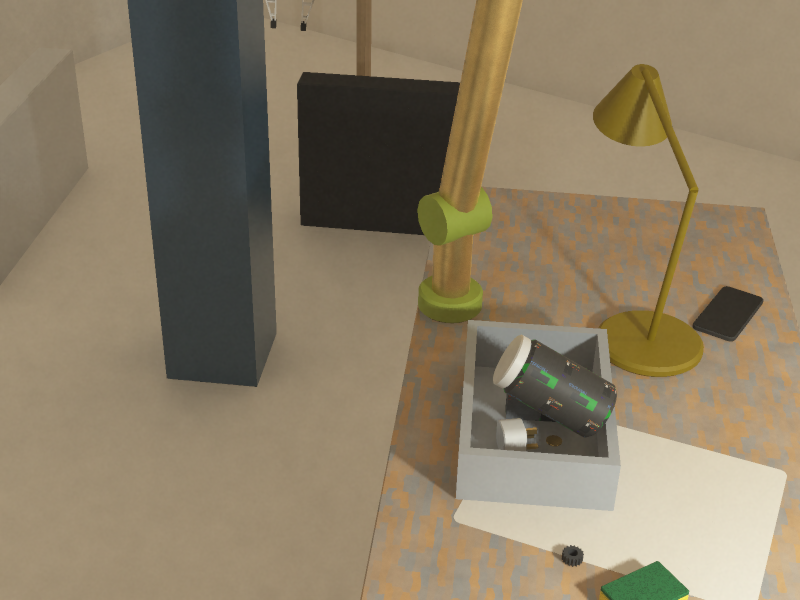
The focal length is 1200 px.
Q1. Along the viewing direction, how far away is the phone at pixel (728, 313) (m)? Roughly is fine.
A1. 1.9

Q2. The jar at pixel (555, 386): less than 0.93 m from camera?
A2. No.

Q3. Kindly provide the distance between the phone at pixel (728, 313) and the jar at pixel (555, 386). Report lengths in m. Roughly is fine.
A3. 0.5

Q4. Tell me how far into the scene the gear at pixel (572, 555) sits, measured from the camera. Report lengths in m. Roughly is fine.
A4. 1.4

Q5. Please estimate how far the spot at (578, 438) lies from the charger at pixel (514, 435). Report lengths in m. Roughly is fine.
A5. 0.1

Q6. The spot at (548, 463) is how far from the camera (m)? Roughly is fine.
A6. 1.5

